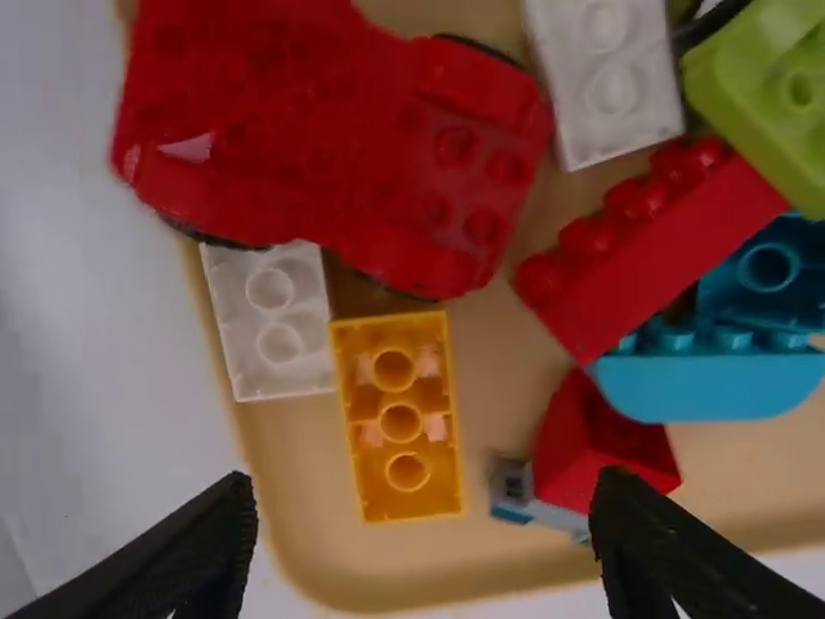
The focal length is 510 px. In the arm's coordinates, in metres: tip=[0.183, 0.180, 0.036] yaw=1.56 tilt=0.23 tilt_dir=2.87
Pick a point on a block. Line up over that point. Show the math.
Block: at (668, 225)
Spot straight below the gripper: (415, 398)
Offset right in the picture: about 0.062 m
Offset up in the picture: about 0.049 m
Picture right, in the arm's axes = (cos(yaw), sin(yaw)) = (cos(1.56), sin(1.56)) = (0.011, 1.000)
Picture up, in the arm's axes = (-sin(yaw), cos(yaw)) = (-1.000, 0.011)
Move = offset right * picture right + offset up * picture up = 0.062 * (0.011, 1.000) + 0.049 * (-1.000, 0.011) = (-0.048, 0.063) m
New position = tip + move = (0.183, 0.180) + (-0.048, 0.063) = (0.135, 0.243) m
Distance to move = sqrt((-0.048)^2 + 0.063^2) = 0.079 m
Lined up to begin with (within 0.02 m)? 0.079 >= 0.02, so no
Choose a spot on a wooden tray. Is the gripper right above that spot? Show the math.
Wooden tray: at (754, 484)
Spot straight below the gripper: (415, 398)
Offset right in the picture: about 0.125 m
Offset up in the picture: about -0.046 m
Picture right, in the arm's axes = (cos(yaw), sin(yaw)) = (cos(1.56), sin(1.56)) = (0.011, 1.000)
Picture up, in the arm's axes = (-sin(yaw), cos(yaw)) = (-1.000, 0.011)
Move = offset right * picture right + offset up * picture up = 0.125 * (0.011, 1.000) + (-0.046) * (-1.000, 0.011) = (0.047, 0.124) m
New position = tip + move = (0.183, 0.180) + (0.047, 0.124) = (0.230, 0.304) m
Distance to move = sqrt(0.047^2 + 0.124^2) = 0.133 m
Lined up (within 0.02 m)? 0.133 >= 0.02, so no
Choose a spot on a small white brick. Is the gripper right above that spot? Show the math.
Small white brick: at (602, 50)
Spot straight below the gripper: (415, 398)
Offset right in the picture: about 0.049 m
Offset up in the picture: about 0.092 m
Picture right, in the arm's axes = (cos(yaw), sin(yaw)) = (cos(1.56), sin(1.56)) = (0.011, 1.000)
Picture up, in the arm's axes = (-sin(yaw), cos(yaw)) = (-1.000, 0.011)
Move = offset right * picture right + offset up * picture up = 0.049 * (0.011, 1.000) + 0.092 * (-1.000, 0.011) = (-0.091, 0.050) m
New position = tip + move = (0.183, 0.180) + (-0.091, 0.050) = (0.092, 0.230) m
Distance to move = sqrt((-0.091)^2 + 0.050^2) = 0.104 m
Lined up (within 0.02 m)? 0.104 >= 0.02, so no
